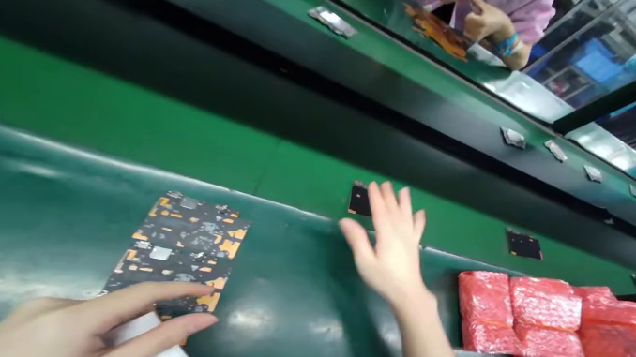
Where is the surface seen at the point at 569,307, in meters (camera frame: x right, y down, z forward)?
(0.360, 0.242, 0.346)

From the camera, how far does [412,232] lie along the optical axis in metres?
0.313

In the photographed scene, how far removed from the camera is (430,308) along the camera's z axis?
0.857 feet

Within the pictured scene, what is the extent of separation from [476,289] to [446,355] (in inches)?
5.62

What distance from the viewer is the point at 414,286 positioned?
0.885 feet

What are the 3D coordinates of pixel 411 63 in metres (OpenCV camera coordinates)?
(0.217, -0.337, 0.737)

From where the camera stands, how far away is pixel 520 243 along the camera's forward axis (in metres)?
0.519

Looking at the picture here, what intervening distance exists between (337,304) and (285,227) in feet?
0.447

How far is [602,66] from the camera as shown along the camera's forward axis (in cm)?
246.5

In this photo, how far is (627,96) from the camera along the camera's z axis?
0.755 m

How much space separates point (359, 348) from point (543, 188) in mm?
669

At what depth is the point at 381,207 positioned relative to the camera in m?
0.307

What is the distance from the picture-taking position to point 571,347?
12.37 inches

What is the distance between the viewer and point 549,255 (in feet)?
1.842

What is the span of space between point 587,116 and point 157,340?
115.6 cm

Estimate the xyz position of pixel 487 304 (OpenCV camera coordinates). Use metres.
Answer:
(0.231, 0.226, 0.346)
